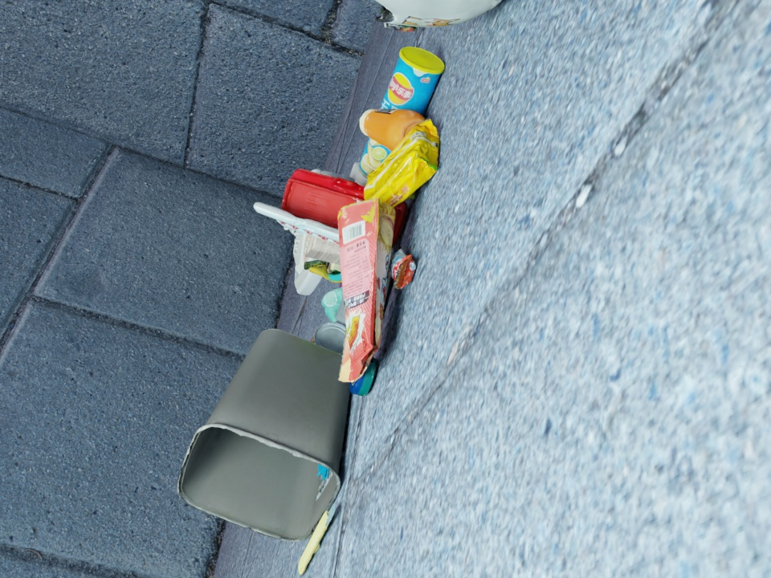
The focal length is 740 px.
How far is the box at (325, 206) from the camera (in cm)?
104.9
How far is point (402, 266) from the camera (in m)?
0.892
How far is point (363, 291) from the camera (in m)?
0.857
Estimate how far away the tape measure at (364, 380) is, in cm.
93.4
